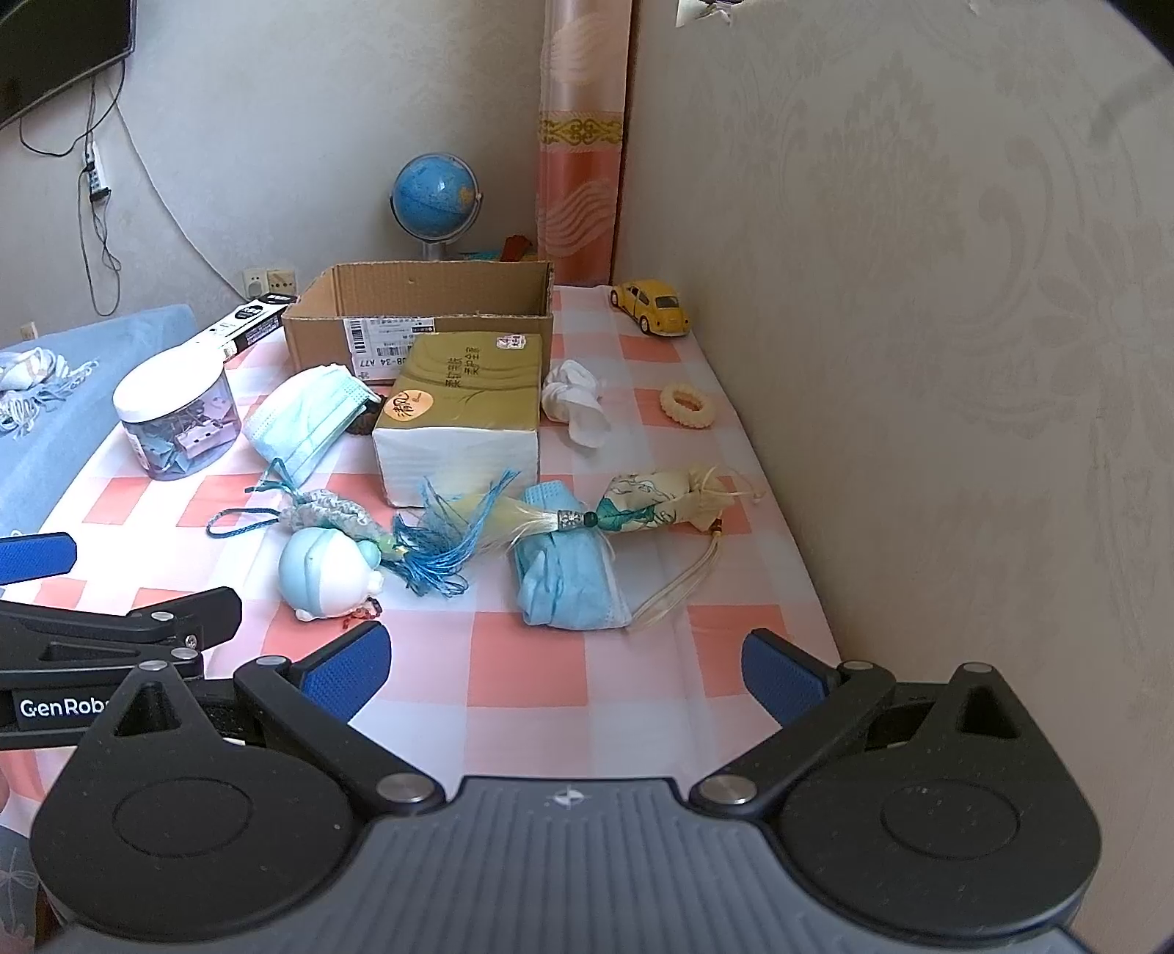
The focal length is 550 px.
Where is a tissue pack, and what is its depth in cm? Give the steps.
Pixel: (461, 418)
Edge pixels: (379, 416), (539, 422)
Span in the image = √((539 - 379)² + (422 - 416)²) = 160 px
Real span ≈ 9.4 cm
Depth = focal length · real span / span in the image = 550 · 9.4 / 160 = 32.3 cm
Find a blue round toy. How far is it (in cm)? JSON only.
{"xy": [326, 573], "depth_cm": 24.2}
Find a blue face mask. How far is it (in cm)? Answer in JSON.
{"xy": [307, 420], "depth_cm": 33.5}
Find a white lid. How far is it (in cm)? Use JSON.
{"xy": [172, 381], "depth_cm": 32.4}
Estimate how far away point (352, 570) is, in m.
0.251
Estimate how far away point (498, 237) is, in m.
1.310
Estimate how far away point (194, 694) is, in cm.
7.2
